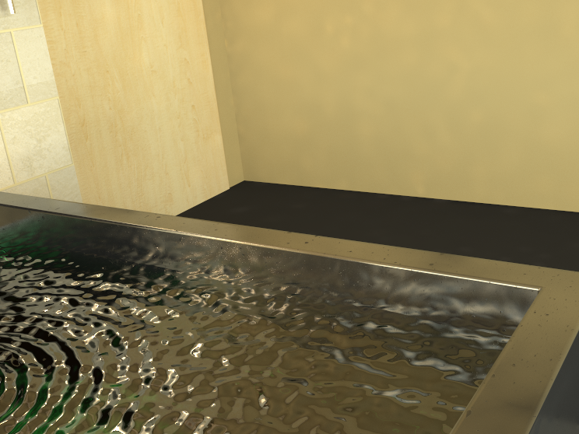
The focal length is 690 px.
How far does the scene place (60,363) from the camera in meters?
1.45

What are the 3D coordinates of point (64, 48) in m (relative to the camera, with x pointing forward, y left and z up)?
(3.47, 1.12, 0.84)

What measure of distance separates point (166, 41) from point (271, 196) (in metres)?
1.14

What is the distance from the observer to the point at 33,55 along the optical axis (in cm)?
296

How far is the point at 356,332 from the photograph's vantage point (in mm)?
1427

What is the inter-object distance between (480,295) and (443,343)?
120 mm

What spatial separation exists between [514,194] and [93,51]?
2.37 meters

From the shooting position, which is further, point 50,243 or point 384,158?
point 384,158

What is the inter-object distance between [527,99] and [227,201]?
1914 millimetres

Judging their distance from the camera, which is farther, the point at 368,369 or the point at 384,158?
the point at 384,158

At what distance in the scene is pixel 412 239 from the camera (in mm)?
3502

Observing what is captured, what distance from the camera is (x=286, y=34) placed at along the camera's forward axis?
421 centimetres

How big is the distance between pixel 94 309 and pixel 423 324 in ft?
2.58

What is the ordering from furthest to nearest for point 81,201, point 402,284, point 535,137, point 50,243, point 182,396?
point 535,137 → point 81,201 → point 50,243 → point 402,284 → point 182,396

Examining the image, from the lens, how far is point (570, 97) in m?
3.42

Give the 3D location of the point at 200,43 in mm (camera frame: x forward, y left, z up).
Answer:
(4283, 550, 1071)

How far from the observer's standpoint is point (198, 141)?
4.36 meters

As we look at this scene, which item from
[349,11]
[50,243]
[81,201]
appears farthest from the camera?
[349,11]

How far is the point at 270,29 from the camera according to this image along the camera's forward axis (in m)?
4.26

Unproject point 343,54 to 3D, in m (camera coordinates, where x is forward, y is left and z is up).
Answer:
(4.04, -0.32, 0.96)

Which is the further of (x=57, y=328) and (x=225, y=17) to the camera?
(x=225, y=17)

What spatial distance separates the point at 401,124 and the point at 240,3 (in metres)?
1.29

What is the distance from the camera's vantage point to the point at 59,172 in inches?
123
